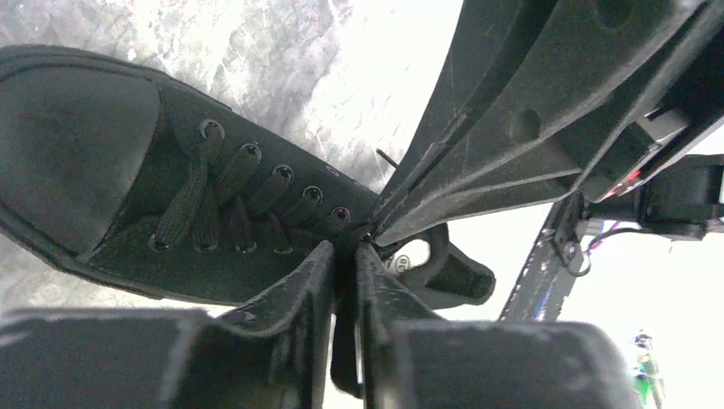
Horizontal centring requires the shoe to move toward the right.
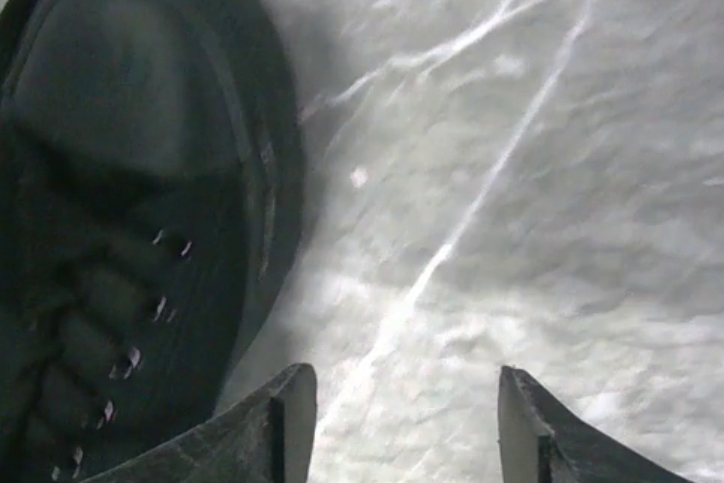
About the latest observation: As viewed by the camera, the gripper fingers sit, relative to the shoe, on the right.
